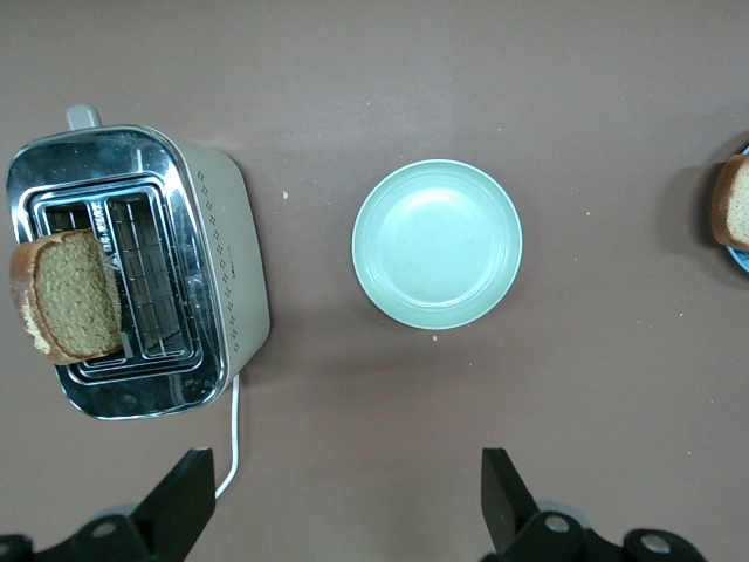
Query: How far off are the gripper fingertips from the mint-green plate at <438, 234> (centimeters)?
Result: 40.6cm
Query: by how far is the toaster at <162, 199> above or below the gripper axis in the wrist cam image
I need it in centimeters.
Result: up 11.4cm
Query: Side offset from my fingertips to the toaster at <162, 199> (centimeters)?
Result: left 16.4cm
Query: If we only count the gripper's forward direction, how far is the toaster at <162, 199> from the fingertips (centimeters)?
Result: 20.9cm
